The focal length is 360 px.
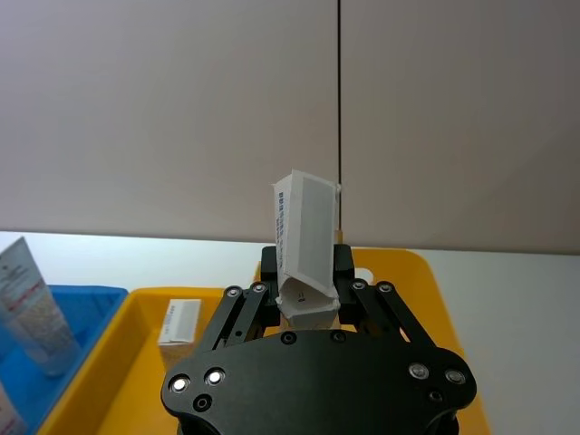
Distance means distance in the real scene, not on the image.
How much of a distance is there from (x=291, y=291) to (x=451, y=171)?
0.467 meters

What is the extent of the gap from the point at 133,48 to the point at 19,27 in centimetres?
17.1

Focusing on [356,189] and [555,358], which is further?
[356,189]

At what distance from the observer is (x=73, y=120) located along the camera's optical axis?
578mm

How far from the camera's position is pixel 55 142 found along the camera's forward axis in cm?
61.0

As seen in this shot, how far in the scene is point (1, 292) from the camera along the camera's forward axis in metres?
0.353

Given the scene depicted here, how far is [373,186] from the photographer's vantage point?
569 mm

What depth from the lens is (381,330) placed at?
136mm

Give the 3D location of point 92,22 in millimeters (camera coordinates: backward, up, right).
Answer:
(-483, 267, -273)

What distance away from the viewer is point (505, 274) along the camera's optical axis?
0.567 meters

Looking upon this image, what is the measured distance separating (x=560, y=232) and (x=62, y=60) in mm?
819

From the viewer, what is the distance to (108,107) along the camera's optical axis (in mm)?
555

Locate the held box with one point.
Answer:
(306, 223)

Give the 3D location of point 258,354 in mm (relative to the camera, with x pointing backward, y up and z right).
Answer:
(-116, -45, -11)

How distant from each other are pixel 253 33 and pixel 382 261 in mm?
330

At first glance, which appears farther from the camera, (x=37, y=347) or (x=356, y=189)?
(x=356, y=189)

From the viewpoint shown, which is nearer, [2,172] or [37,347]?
[37,347]

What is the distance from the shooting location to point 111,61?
510 mm
